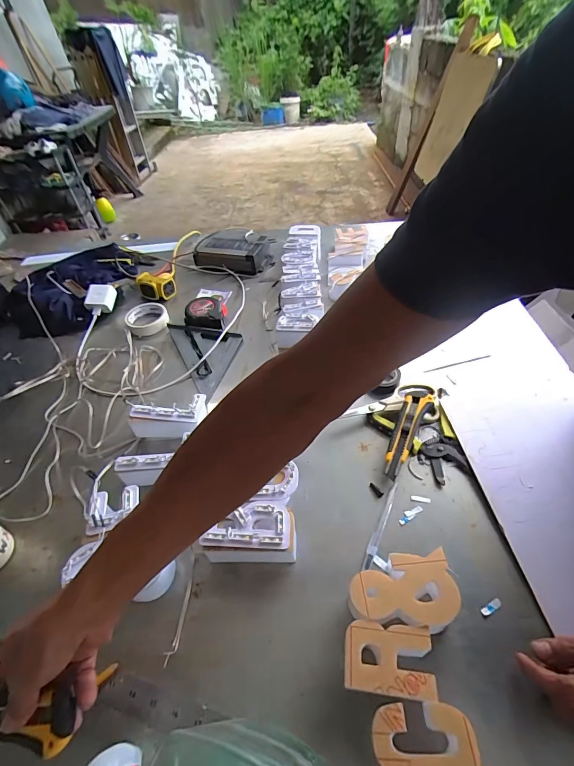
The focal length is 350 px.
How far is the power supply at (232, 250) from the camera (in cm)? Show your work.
Edge pixels: (195, 246), (271, 260)
True size ≈ 20.6 cm
Size in the image = sqrt((271 - 195)^2 + (260 - 246)^2) = 77 px
Distance = focal length * true size / size in the image = 350 * 20.6 / 77 = 93.6 cm
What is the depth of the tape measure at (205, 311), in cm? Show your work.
Edge pixels: (184, 310), (225, 310)
True size ≈ 9.0 cm
Size in the image = 225 - 184 = 41 px
Distance = focal length * true size / size in the image = 350 * 9.0 / 41 = 76.8 cm
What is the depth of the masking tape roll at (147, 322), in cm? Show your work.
Edge pixels: (124, 320), (169, 320)
True size ≈ 10.2 cm
Size in the image = 169 - 124 = 45 px
Distance = focal length * true size / size in the image = 350 * 10.2 / 45 = 79.3 cm
